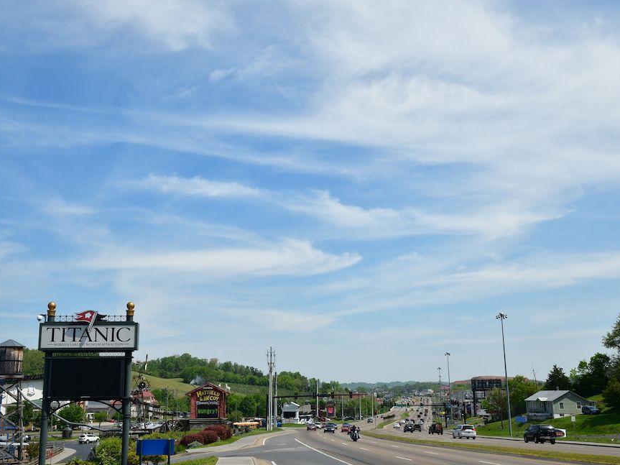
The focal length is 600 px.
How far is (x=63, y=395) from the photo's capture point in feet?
90.5

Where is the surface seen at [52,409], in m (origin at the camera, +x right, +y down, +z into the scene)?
(-12.75, 8.73, 29.29)

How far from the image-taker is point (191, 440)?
64217mm

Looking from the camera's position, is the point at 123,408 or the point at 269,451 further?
the point at 269,451

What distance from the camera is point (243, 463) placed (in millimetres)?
33101

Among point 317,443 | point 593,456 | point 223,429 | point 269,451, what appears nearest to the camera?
point 593,456

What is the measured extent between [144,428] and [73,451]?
9.34m

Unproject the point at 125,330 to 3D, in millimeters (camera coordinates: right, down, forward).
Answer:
(-8904, 4709, 28656)

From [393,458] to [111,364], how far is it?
677 inches

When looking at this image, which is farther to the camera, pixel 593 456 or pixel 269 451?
pixel 269 451

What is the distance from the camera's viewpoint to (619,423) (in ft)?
254

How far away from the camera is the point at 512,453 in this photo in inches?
1493

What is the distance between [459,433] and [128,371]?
177 feet

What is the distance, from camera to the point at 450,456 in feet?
119

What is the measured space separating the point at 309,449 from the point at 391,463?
18.1 m

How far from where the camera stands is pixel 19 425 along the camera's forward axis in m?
55.9

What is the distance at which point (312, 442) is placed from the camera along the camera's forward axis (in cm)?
6181

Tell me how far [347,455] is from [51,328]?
21429 mm

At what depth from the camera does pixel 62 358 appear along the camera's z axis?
1102 inches

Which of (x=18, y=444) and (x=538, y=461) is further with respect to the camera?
(x=18, y=444)

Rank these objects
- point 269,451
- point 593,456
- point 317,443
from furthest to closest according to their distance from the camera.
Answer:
point 317,443
point 269,451
point 593,456

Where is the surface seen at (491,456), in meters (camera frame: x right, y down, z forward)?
(11.07, 13.62, 36.70)

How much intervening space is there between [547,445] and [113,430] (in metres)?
33.5
